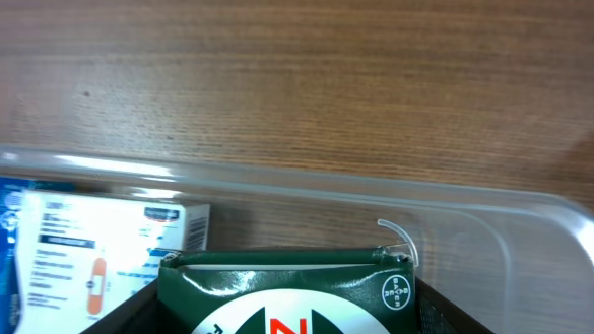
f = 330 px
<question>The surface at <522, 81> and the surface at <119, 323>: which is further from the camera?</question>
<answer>the surface at <522, 81></answer>
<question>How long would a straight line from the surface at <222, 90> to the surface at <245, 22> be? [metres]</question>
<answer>0.043 m</answer>
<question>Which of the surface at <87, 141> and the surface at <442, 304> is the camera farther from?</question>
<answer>the surface at <87, 141></answer>
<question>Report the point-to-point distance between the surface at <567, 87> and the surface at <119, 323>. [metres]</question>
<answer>0.227 m</answer>
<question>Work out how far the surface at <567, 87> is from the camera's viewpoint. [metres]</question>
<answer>0.178 m</answer>
